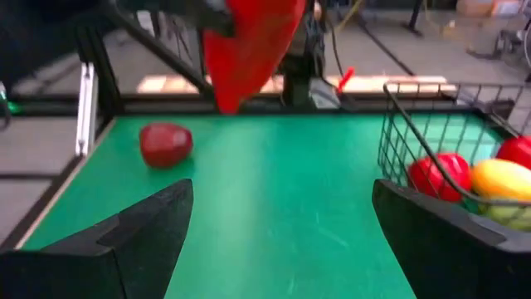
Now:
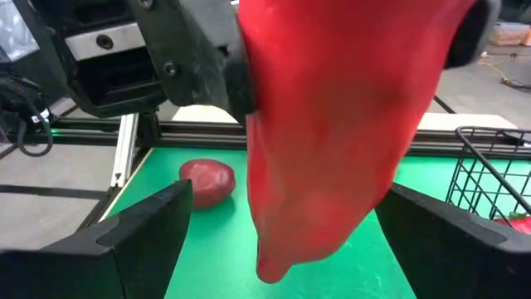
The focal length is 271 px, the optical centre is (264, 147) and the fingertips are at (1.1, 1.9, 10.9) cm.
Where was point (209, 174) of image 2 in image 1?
[168, 136]
